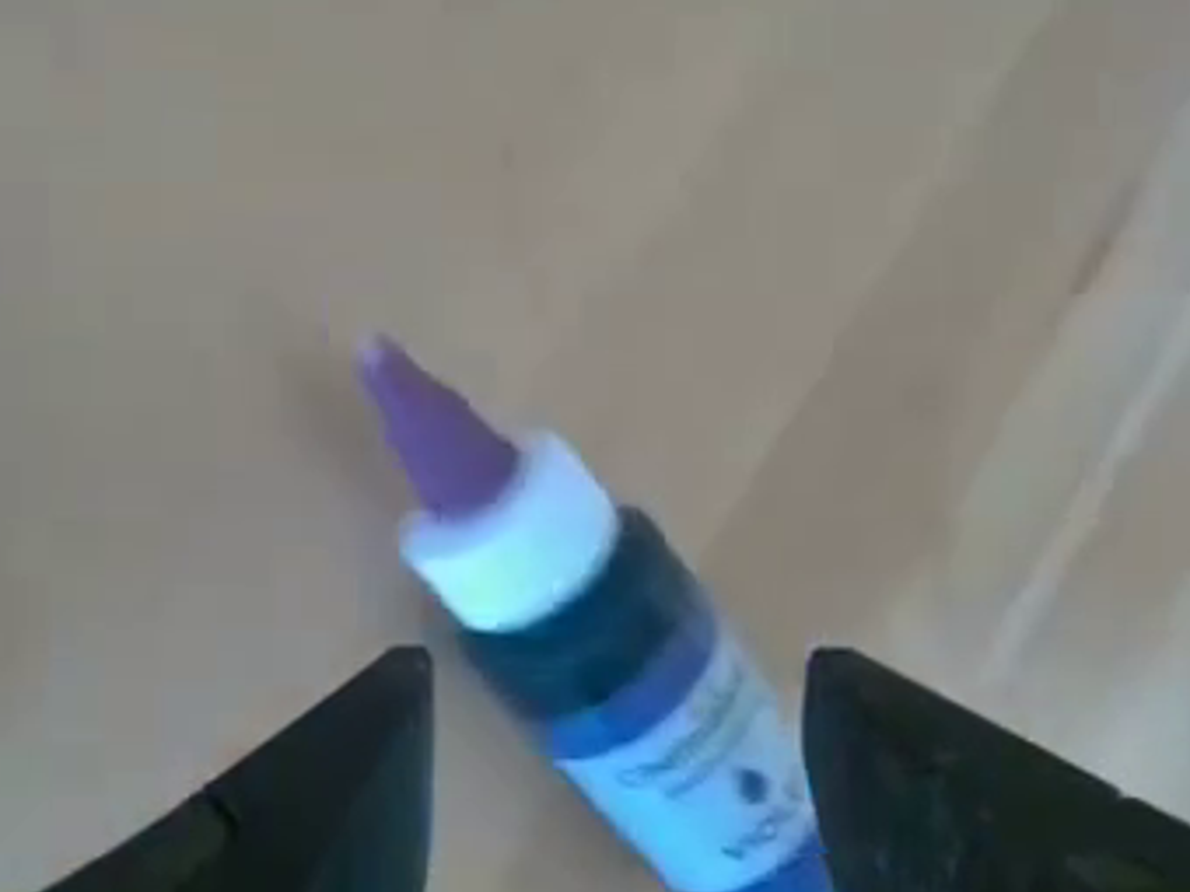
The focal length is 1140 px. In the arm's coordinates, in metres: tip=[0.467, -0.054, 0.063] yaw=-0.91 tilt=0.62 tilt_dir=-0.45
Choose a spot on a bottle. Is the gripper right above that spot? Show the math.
Bottle: at (603, 648)
Where the gripper would land: (312, 616)
Error right in the picture ~ 0.029 m
Error up in the picture ~ -0.004 m
Picture right, in the arm's axes = (cos(yaw), sin(yaw)) = (cos(-0.91), sin(-0.91)) = (0.614, -0.790)
Picture up, in the arm's axes = (-sin(yaw), cos(yaw)) = (0.790, 0.614)
Move = error right * picture right + error up * picture up = 0.029 * (0.614, -0.790) + (-0.004) * (0.790, 0.614) = (0.015, -0.025) m
Goal = tip + move = (0.467, -0.054) + (0.015, -0.025) = (0.482, -0.079) m
Length of the move = sqrt(0.015**2 + (-0.025)**2) = 0.029 m
Lined up (within 0.02 m)? 0.029 >= 0.02, so no
